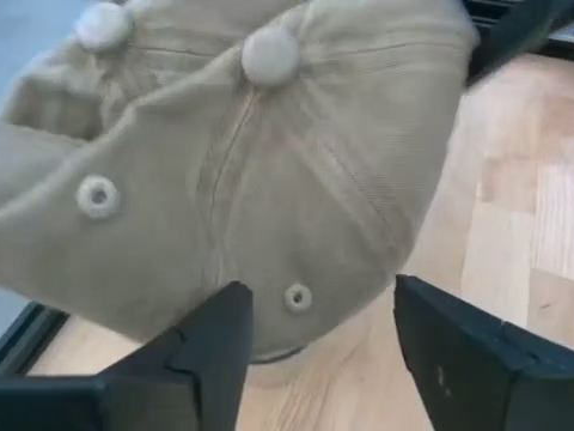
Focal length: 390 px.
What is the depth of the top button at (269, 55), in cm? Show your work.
True span ≈ 1.6 cm
Edges: (242, 61), (299, 50)
Span in the image = √((299 − 242)² + (61 − 50)²) = 58 px
Depth = focal length × true span ÷ span in the image = 390 × 1.6 ÷ 58 = 10.8 cm
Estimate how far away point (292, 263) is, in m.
0.114
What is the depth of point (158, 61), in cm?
11.5
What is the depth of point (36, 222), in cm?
10.2
